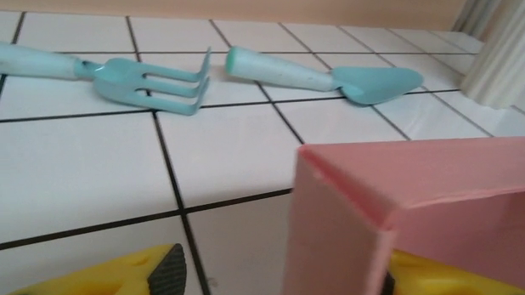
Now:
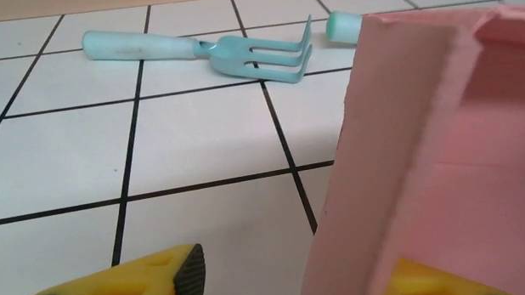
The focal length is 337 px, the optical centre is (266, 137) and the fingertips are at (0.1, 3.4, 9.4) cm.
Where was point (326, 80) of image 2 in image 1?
[224, 114]
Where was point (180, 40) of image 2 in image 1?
[58, 57]
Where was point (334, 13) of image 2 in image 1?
[234, 47]
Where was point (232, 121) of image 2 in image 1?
[115, 155]
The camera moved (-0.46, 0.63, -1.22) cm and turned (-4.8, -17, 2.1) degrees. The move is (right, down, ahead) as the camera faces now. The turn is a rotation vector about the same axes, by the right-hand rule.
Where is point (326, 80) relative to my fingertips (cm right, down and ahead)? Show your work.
In image 1: (224, 114)
Lens distortion: small
With the camera's turn undone = (224, 114) rotated by (4.8, 17, -2.1) degrees = (324, 85)
Disparity in y = 85 - 80 = 5 px, too small to triangulate
Depth ≈ 27.3 cm
Right of the camera = (x - centre x) · depth / focal length = (326 - 266) · 27.3 / 337 = 4.9 cm
Down from the camera = (y - centre y) · depth / focal length = (80 - 137) · 27.3 / 337 = -4.6 cm
From the fingertips = (right, down, depth) - fingertips = (4.9, -4.6, 27.3) - (0.1, 3.4, 9.4) = (4.8, -8.0, 17.9) cm
Between the fingers? no
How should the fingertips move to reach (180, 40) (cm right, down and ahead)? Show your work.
In image 1: (58, 57)
Lens distortion: small
With the camera's turn undone = (58, 57) rotated by (4.8, 17, -2.1) degrees = (172, 43)
Disparity in x = 172 - 180 = -8 px, too small to triangulate
Depth ≈ 29.2 cm
Right of the camera = (x - centre x) · depth / focal length = (180 - 266) · 29.2 / 337 = -7.5 cm
Down from the camera = (y - centre y) · depth / focal length = (40 - 137) · 29.2 / 337 = -8.4 cm
From the fingertips = (right, down, depth) - fingertips = (-7.5, -8.4, 29.2) - (0.1, 3.4, 9.4) = (-7.6, -11.8, 19.8) cm
Between the fingers? no
